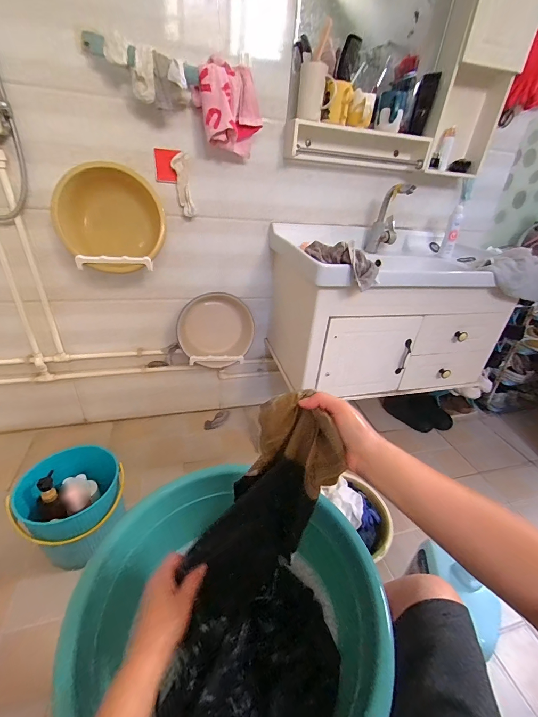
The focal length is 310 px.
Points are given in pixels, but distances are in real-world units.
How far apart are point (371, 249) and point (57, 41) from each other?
1106mm

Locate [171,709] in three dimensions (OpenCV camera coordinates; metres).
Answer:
(-0.128, 0.463, 0.407)

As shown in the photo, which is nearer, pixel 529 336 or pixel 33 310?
pixel 33 310

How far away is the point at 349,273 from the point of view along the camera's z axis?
0.802 m

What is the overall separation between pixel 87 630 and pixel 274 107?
1.346 m

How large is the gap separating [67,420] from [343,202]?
1473 millimetres

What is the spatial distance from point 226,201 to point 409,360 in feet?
2.790

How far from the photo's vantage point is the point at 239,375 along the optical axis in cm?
148.3

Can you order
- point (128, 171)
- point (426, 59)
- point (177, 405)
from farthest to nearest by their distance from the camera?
point (177, 405) → point (426, 59) → point (128, 171)

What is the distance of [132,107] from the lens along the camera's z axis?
35.49 inches

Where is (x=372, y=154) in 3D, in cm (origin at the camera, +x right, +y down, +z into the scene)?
(38.8, -76.4, 115.8)

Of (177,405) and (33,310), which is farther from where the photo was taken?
(177,405)

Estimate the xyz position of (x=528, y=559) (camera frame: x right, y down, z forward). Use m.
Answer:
(0.242, 0.188, 0.289)

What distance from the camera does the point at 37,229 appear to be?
3.182 ft

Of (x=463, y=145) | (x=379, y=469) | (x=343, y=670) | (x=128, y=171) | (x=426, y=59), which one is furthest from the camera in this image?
(x=463, y=145)

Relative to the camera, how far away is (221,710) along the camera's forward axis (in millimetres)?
418

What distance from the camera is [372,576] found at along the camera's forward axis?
462mm

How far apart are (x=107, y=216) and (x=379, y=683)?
1.208 m

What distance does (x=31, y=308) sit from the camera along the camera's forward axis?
107.9cm

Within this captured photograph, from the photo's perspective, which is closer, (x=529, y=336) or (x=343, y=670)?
(x=343, y=670)

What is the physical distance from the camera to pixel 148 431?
1.509 metres

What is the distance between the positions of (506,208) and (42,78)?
1.823 metres

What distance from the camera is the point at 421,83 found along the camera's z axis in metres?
1.051
